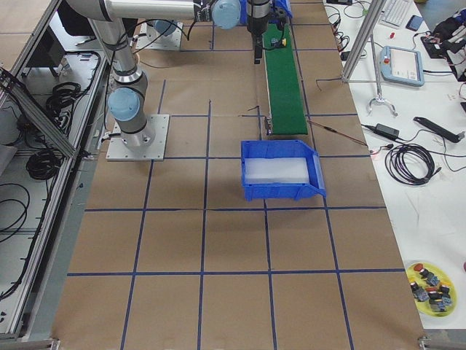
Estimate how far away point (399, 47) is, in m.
1.641
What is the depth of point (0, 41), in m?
1.550
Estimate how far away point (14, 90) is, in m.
1.450
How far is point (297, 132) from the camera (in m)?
1.173
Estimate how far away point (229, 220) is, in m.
1.039
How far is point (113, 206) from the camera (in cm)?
106.9
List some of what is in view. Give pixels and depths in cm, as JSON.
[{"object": "white keyboard", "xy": [395, 15], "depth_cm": 177.0}, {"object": "red black conveyor wire", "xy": [330, 129], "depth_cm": 125.4}, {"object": "black power adapter", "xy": [380, 130], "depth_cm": 132.4}, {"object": "white foam pad", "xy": [280, 169], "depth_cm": 111.3}, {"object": "coiled black cable", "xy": [423, 173], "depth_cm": 121.3}, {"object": "aluminium frame post", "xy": [371, 16], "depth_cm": 110.6}]
